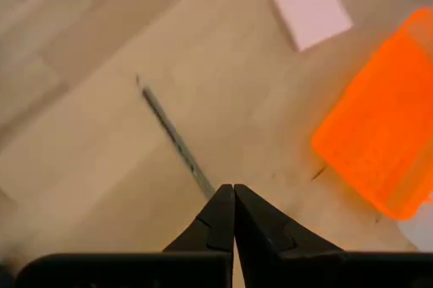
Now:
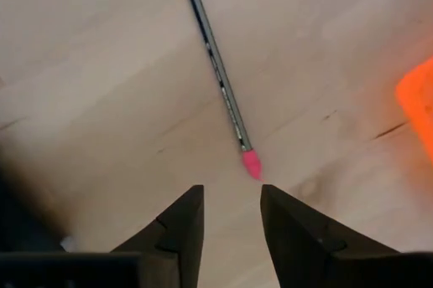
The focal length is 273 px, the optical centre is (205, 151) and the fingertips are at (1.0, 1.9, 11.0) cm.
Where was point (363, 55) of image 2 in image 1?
[283, 127]
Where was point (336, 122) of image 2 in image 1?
[281, 178]
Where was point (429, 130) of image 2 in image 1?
[342, 166]
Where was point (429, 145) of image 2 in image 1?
[346, 176]
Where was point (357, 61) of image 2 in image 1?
[280, 132]
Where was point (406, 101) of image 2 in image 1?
[320, 151]
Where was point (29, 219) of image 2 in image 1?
out of view
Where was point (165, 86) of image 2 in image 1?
[150, 181]
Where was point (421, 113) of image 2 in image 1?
[332, 156]
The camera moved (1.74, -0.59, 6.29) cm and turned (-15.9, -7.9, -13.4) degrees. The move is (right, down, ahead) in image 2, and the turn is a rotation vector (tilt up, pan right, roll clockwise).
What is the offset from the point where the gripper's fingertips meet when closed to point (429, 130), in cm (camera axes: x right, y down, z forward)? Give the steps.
In image 1: (342, 166)
Lens distortion: small
With the camera's turn undone = (342, 166) rotated by (15.9, 7.9, 13.4) degrees = (395, 127)
Shift in x = 395 - 429 = -34 px
Pixels from centre = 395 - 205 = 190 px
Depth = (focal length * move right - pixels from centre * move ahead) / shift = (273 * 1.74 - 190 * 6.29) / (-34) = (475.02 - 1195.1) / (-34) = -720.08 / (-34) = 21.2 cm
Right of the camera ~ 17.6 cm
Down from the camera ~ -1.7 cm
From the fingertips = (right, down, depth) - fingertips = (17.6, -1.7, 21.2) - (1.0, 1.9, 11.0) = (16.6, -3.6, 10.2) cm
Between the fingers? no
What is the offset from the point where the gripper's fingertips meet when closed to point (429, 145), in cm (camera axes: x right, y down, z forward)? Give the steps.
In image 1: (346, 176)
Lens distortion: small
With the camera's turn undone = (346, 176) rotated by (15.9, 7.9, 13.4) degrees = (395, 139)
Shift in x = 395 - 429 = -34 px
Pixels from centre = 395 - 205 = 190 px
Depth = (focal length * move right - pixels from centre * move ahead) / shift = (273 * 1.74 - 190 * 6.29) / (-34) = (475.02 - 1195.1) / (-34) = -720.08 / (-34) = 21.2 cm
Right of the camera ~ 17.6 cm
Down from the camera ~ -0.5 cm
From the fingertips = (right, down, depth) - fingertips = (17.6, -0.5, 21.2) - (1.0, 1.9, 11.0) = (16.6, -2.4, 10.2) cm
Between the fingers? no
